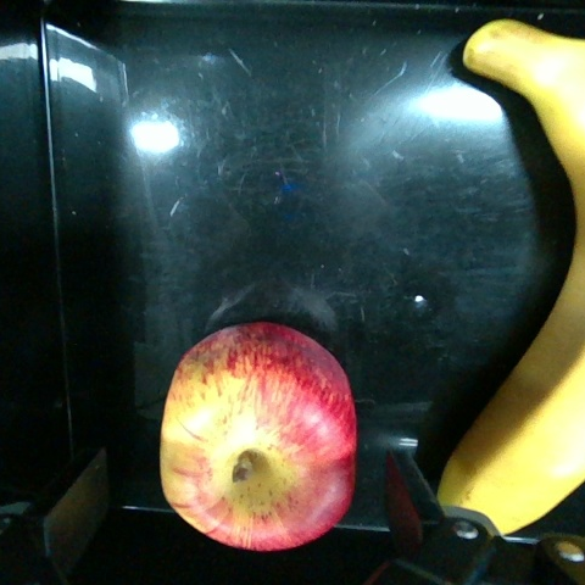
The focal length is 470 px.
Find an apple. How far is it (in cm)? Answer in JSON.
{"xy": [260, 423], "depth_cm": 13.8}
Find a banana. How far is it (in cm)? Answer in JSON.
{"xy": [584, 384], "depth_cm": 15.8}
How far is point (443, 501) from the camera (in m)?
0.193
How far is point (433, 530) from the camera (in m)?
0.108
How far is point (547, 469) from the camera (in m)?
0.166
